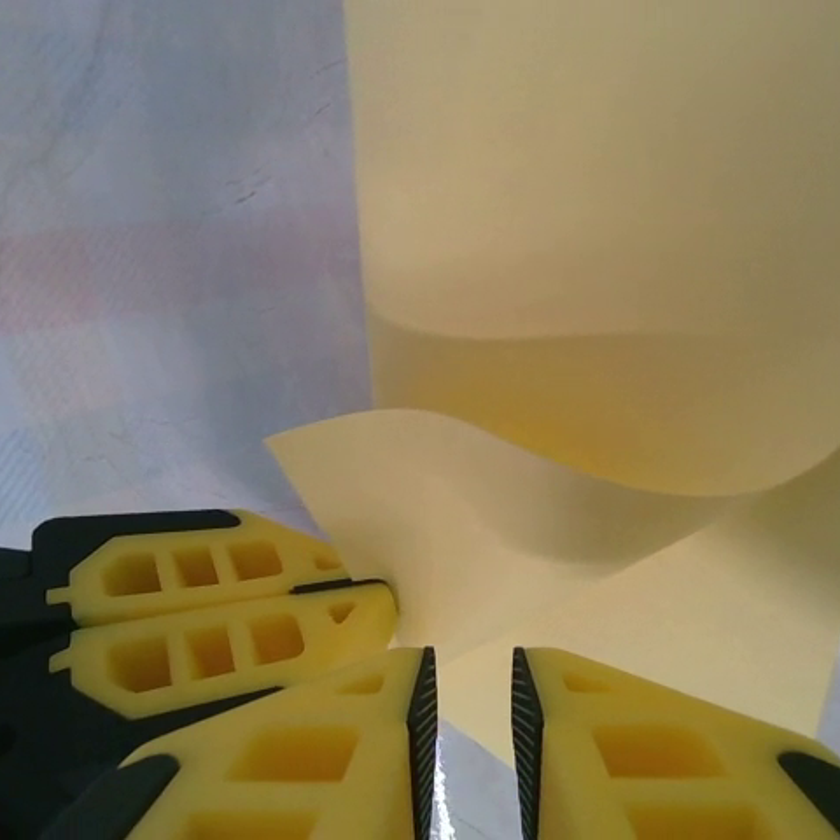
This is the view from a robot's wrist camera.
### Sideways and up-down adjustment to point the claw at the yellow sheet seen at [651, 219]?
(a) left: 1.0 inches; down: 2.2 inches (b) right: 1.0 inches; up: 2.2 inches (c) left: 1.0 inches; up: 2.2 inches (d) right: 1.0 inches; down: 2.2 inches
b

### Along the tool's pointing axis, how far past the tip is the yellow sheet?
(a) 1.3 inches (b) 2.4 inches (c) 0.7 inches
a

